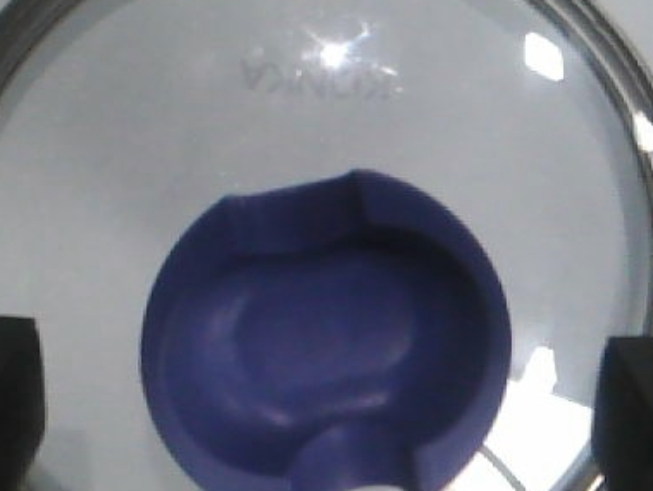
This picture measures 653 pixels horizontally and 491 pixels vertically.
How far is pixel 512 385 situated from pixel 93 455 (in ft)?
0.326

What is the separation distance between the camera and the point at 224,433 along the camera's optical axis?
14.2 cm

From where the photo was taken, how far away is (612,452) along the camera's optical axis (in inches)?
3.95

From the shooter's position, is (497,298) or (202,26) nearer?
(497,298)

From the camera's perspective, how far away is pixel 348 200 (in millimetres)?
138

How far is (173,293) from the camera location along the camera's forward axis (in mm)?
139

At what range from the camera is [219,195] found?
0.193 metres

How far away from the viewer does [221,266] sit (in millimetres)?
139

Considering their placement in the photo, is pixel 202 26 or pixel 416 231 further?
pixel 202 26

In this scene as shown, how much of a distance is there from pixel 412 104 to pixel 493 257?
0.041 metres

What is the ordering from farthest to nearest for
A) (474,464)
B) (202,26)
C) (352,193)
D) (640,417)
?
1. (474,464)
2. (202,26)
3. (352,193)
4. (640,417)

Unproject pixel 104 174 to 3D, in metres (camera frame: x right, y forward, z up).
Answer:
(-0.050, 0.190, 0.016)

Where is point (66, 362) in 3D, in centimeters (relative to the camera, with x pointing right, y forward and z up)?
(-6.0, 19.6, -2.7)

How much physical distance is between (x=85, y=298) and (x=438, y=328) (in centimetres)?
8.7

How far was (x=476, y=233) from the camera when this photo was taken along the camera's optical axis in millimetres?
198

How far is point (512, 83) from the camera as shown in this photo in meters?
0.193

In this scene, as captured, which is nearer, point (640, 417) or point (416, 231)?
point (640, 417)

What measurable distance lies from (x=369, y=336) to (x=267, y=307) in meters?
0.019

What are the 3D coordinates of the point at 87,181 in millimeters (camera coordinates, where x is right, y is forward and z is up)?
(-54, 190, 14)

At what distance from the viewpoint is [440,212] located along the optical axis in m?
0.139

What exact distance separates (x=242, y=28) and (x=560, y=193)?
8.3 cm

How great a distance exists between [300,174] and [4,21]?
0.072 metres

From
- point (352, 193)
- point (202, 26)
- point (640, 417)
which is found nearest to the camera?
point (640, 417)
